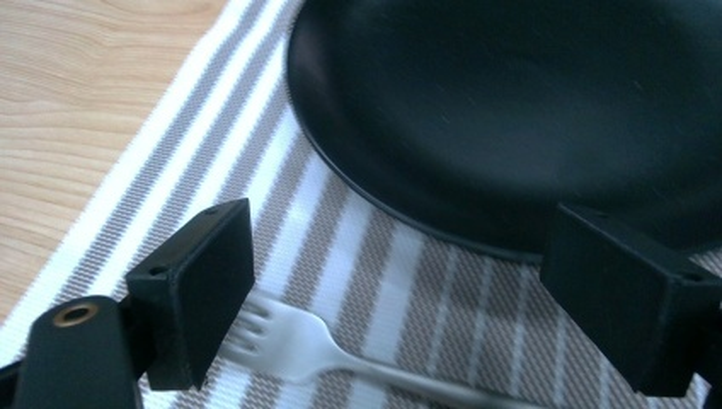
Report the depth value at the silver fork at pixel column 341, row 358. Roughly 12.2 cm.
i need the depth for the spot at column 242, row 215 Roughly 9.0 cm.
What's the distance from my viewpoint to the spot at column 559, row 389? Roughly 11.3 cm.
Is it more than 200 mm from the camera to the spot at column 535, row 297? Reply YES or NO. NO.
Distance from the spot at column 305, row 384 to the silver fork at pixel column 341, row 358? Roughly 1.5 cm.
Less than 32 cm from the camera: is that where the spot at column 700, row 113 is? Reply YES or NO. YES.
